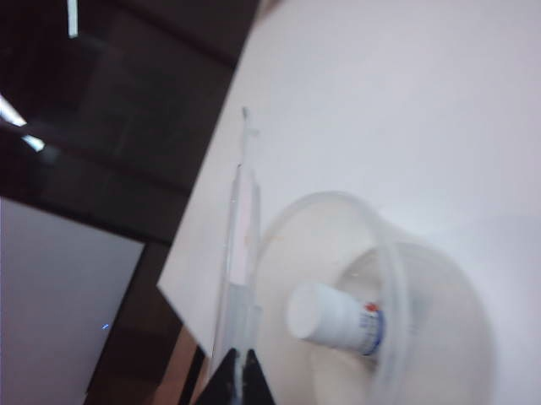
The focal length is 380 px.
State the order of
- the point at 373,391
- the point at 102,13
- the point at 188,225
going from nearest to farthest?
1. the point at 373,391
2. the point at 188,225
3. the point at 102,13

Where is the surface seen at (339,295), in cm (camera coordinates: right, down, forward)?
(3.4, 5.0, 20.4)

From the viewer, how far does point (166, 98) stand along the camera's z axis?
2.299 meters

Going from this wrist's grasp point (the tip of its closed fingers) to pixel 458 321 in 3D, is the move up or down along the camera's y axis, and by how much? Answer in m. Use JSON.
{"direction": "down", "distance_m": 0.026}

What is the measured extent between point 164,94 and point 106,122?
374mm

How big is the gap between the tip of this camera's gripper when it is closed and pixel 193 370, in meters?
1.439

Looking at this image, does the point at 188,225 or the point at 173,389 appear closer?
the point at 188,225

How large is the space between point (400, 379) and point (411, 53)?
0.246 meters

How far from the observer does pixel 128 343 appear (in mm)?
2148

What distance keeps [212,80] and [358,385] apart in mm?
2402

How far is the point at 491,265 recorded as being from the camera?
0.198 m

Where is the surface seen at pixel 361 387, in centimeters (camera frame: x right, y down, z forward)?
(5.4, 11.6, 24.1)

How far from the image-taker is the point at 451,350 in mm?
201

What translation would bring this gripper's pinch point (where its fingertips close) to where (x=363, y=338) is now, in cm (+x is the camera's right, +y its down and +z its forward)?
(5.6, 3.7, 11.1)

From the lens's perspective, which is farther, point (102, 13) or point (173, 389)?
point (102, 13)

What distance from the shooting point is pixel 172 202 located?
2.306 meters

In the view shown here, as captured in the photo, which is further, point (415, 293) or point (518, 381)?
point (415, 293)

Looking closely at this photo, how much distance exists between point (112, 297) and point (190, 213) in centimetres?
69.4

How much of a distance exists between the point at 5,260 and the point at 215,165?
834mm

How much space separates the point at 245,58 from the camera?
80.7 centimetres

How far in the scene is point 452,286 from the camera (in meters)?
0.213

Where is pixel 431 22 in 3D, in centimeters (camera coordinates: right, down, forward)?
(12.4, -14.3, 30.7)

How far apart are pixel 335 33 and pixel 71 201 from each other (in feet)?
6.485

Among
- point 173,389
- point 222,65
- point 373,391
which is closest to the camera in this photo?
point 373,391

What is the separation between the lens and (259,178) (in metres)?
0.512

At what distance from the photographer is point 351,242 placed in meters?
0.300

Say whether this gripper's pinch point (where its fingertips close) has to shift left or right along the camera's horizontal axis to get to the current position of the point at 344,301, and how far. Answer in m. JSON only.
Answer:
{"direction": "right", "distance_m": 0.045}
